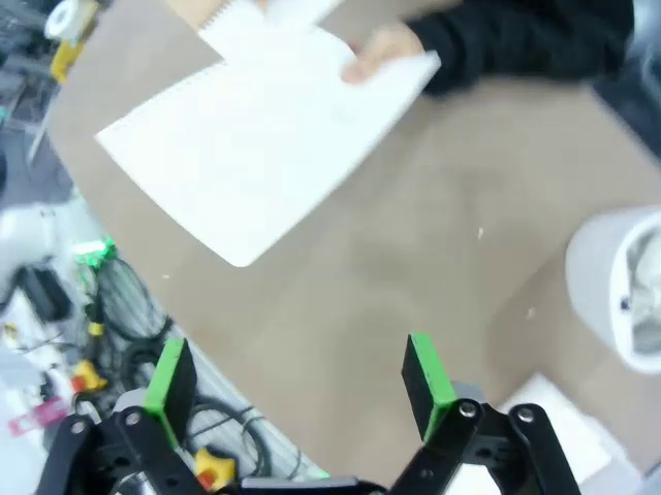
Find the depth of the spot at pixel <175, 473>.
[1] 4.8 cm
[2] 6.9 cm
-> 2
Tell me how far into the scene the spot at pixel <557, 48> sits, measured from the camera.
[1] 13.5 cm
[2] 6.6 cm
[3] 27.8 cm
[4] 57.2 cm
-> 3
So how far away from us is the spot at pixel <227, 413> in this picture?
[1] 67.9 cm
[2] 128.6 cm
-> 1
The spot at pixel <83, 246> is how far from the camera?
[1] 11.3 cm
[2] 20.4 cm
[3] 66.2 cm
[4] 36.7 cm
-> 3
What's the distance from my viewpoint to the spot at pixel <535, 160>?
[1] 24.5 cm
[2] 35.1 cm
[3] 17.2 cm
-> 2
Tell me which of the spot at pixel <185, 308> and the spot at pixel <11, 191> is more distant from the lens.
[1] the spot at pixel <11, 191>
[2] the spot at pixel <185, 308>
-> 1
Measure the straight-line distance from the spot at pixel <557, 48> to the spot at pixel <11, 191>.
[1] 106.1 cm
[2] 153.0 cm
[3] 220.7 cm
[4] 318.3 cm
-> 4
